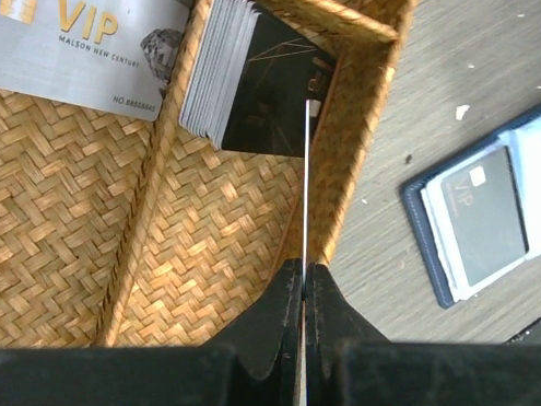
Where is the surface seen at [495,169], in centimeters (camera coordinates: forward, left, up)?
(29.0, -14.4, 2.2)

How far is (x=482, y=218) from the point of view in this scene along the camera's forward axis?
0.298 m

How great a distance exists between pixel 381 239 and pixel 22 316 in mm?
206

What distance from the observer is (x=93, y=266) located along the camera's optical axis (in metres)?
0.251

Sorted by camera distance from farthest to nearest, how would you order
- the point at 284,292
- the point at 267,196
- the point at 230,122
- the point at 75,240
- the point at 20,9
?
the point at 267,196
the point at 75,240
the point at 230,122
the point at 20,9
the point at 284,292

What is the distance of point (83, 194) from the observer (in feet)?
0.787

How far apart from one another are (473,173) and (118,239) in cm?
21.2

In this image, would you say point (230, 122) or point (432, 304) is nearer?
point (230, 122)

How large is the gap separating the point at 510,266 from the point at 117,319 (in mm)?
260

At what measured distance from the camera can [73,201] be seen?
0.786ft

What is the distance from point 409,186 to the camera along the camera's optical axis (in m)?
0.284

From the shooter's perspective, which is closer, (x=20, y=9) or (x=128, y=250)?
(x=20, y=9)

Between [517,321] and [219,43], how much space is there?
317 mm

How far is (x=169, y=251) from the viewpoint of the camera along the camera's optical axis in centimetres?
26.0

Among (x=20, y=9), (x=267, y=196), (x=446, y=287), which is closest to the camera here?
(x=20, y=9)

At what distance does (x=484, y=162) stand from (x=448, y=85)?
0.053 metres

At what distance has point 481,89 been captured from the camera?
0.286m

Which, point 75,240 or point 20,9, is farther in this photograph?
point 75,240

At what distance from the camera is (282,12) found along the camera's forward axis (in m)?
0.231

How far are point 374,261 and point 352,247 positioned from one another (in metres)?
0.019

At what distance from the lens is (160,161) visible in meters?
0.187

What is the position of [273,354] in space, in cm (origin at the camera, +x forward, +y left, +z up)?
(7.4, -0.1, -2.4)

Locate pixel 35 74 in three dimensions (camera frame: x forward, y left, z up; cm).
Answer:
(17.2, 8.2, 4.5)
